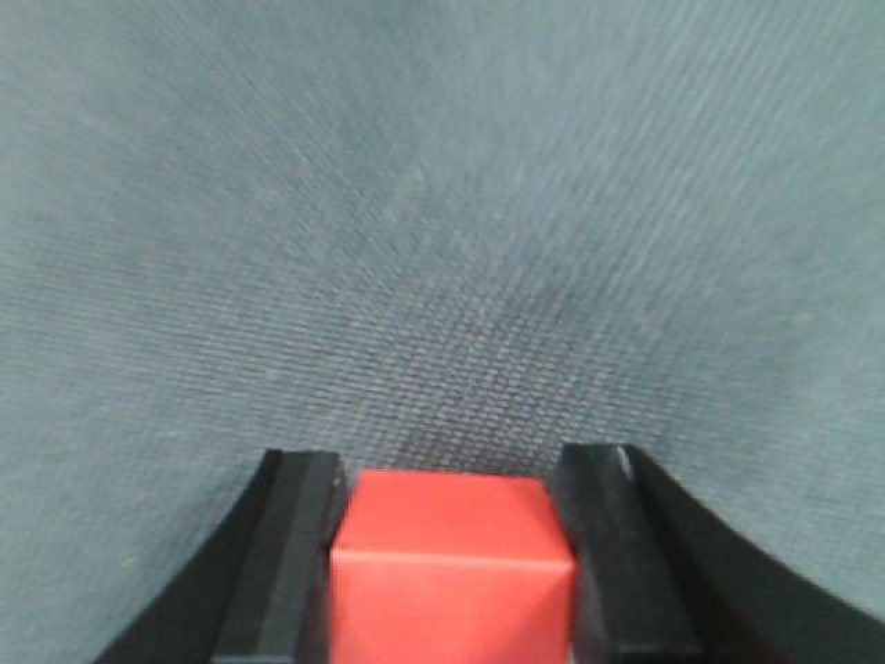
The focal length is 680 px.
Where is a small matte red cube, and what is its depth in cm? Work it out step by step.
Pixel: (452, 566)
Endpoints: (331, 567), (574, 567)
Apparent size = 574 - 331 = 243 px
Physical size ≈ 3.3 cm
Distance = focal length · physical size / apparent size = 680 · 3.3 / 243 = 9.2 cm
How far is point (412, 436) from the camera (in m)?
0.133
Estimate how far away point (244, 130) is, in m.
0.132
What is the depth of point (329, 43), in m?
0.132
